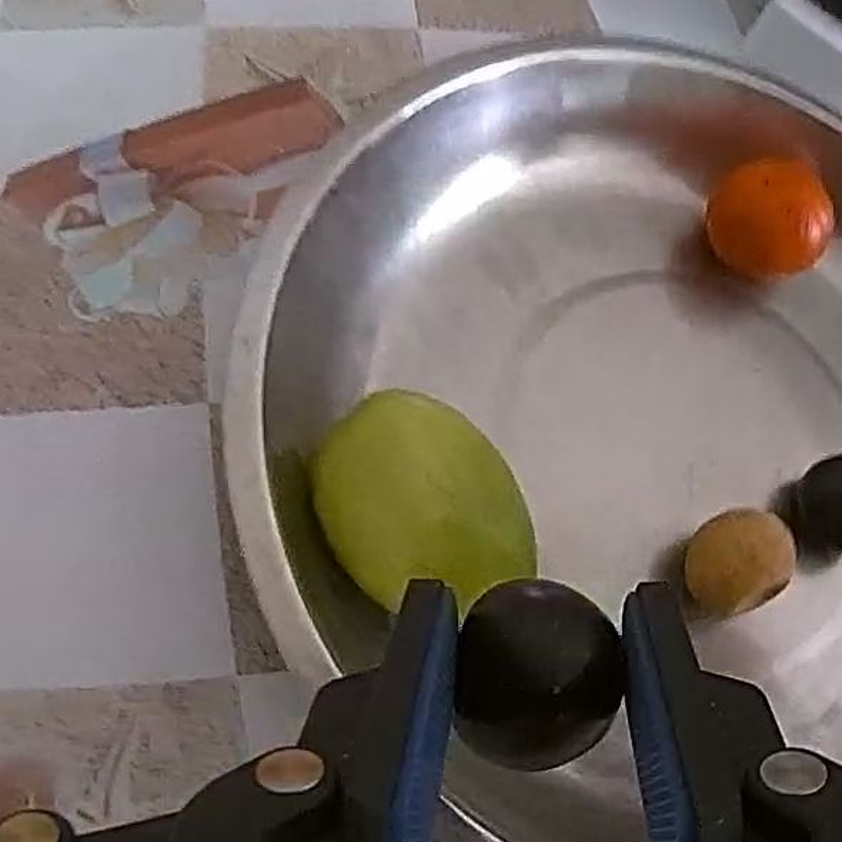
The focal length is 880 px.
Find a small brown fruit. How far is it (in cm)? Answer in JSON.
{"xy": [739, 562], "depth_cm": 19.0}
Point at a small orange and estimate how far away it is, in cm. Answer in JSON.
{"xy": [768, 216], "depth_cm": 23.2}
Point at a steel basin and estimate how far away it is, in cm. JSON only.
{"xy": [373, 227], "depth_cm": 20.2}
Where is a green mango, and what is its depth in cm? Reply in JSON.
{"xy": [425, 508], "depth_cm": 15.8}
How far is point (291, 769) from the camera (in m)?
0.073
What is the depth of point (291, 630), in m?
0.142
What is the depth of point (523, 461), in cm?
20.6
